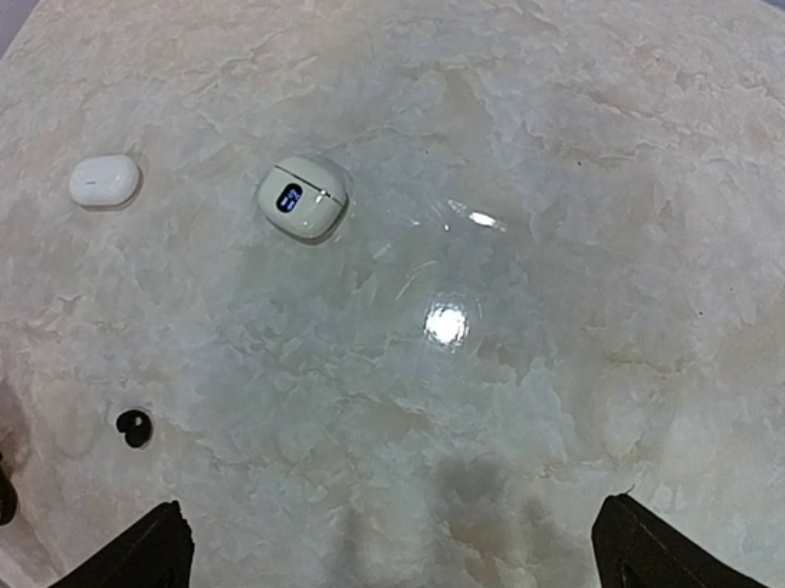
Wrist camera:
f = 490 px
the plain white case at (105, 180) left or right of hand: left
pixel of the patch-top white case: (302, 197)
